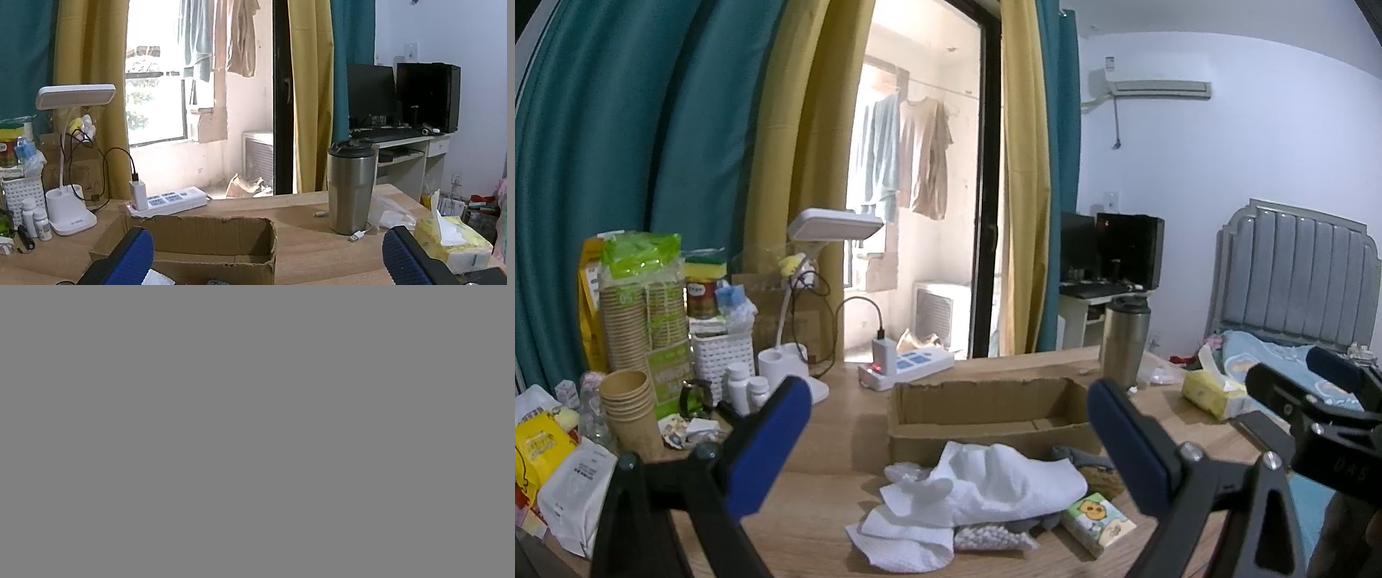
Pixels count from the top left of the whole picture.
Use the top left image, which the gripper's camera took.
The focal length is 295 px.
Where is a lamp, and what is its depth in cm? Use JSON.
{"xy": [70, 213], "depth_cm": 52.0}
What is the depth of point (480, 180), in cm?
172.5
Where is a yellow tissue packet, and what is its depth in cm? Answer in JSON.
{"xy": [453, 242], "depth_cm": 34.0}
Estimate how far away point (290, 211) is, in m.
0.64
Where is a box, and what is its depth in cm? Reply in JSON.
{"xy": [196, 252], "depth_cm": 45.8}
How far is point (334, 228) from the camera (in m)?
0.53
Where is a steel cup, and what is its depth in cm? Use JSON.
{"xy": [350, 187], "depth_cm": 49.4}
